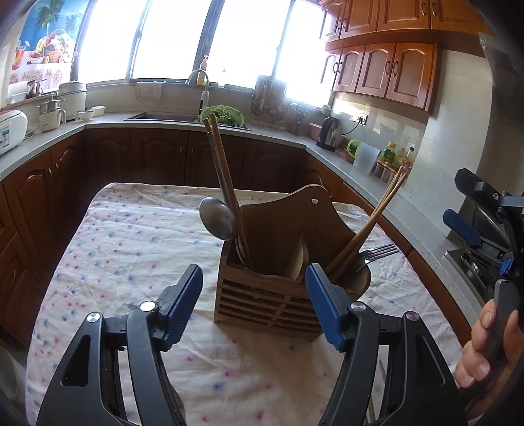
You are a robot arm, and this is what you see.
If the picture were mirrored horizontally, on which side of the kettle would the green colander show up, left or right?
right
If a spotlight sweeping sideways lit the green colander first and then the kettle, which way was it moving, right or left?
right
